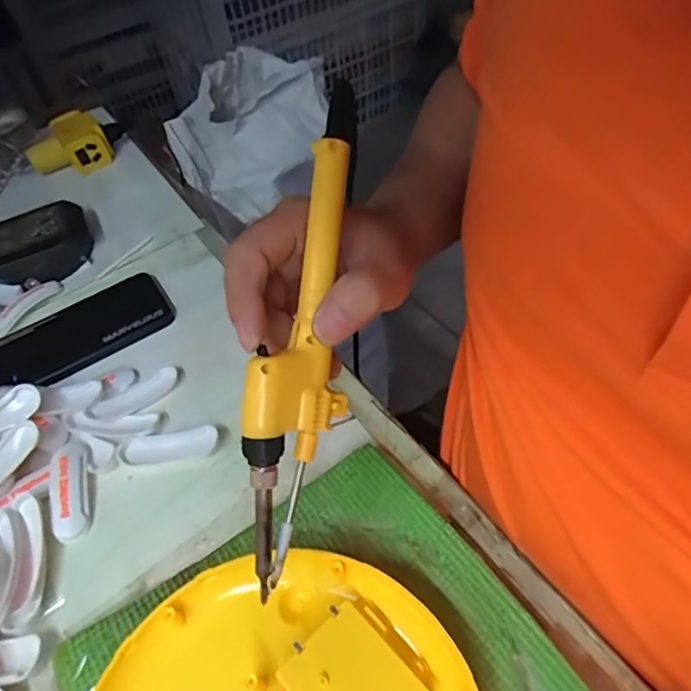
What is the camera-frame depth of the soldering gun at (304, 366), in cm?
24.4
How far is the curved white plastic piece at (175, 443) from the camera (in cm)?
37.8
